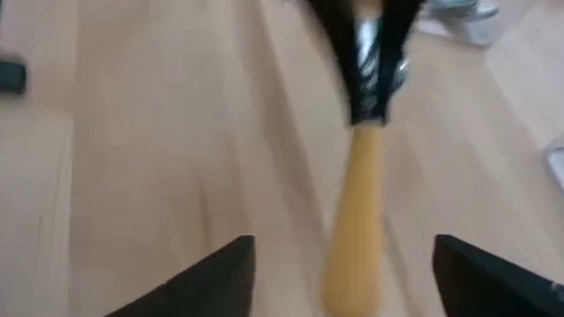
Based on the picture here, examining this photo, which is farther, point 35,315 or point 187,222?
point 187,222

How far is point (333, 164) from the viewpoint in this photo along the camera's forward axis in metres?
0.266

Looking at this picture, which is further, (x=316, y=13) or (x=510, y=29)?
(x=510, y=29)

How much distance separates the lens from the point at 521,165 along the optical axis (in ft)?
1.048

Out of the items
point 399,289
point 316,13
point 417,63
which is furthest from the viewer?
point 417,63

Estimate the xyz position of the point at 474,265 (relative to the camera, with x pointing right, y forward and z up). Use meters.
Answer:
(0.042, 0.081, -0.023)

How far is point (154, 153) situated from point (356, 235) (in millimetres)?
145

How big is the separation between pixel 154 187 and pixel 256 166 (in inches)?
2.43

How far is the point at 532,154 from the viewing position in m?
0.332

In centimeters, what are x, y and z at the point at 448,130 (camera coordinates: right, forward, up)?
(14.0, 31.9, 2.3)

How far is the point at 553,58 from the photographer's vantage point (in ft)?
1.446

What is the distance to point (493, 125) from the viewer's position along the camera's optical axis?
340mm

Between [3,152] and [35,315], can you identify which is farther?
[3,152]

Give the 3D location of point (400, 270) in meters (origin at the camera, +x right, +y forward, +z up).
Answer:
(0.074, 0.233, -0.070)

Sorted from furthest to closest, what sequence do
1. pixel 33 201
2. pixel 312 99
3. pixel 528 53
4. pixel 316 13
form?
pixel 528 53 → pixel 312 99 → pixel 33 201 → pixel 316 13

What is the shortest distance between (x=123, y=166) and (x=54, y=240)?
52mm

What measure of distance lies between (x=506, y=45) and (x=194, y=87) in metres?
0.358

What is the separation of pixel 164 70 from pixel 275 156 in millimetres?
97

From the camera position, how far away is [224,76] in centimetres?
28.6

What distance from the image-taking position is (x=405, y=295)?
225mm

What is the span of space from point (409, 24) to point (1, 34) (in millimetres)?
246

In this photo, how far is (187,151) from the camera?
0.243m

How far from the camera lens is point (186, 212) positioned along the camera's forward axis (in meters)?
0.220
